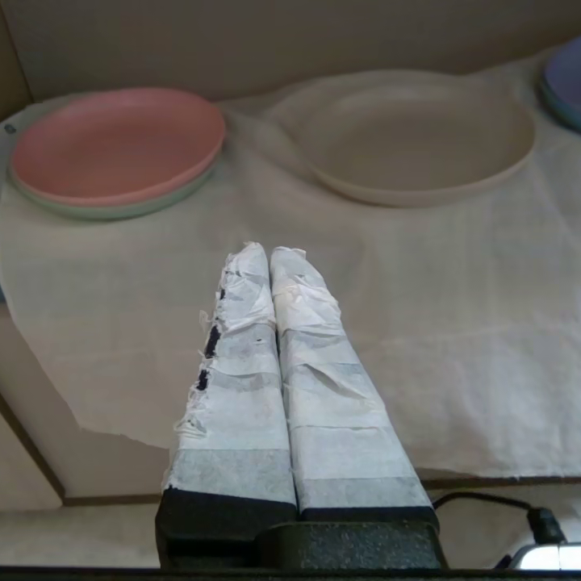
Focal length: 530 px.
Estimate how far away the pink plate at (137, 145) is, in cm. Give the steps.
Physical span: about 19.5 cm
Endpoints: (11, 162), (224, 134)
Span in the image = sqrt((224 - 11)^2 + (162 - 134)^2) = 215 px
Depth = focal length * physical span / span in the image = 530 * 19.5 / 215 = 48.1 cm
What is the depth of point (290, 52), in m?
0.648
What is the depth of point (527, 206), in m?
0.425
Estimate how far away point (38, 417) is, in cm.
58.2
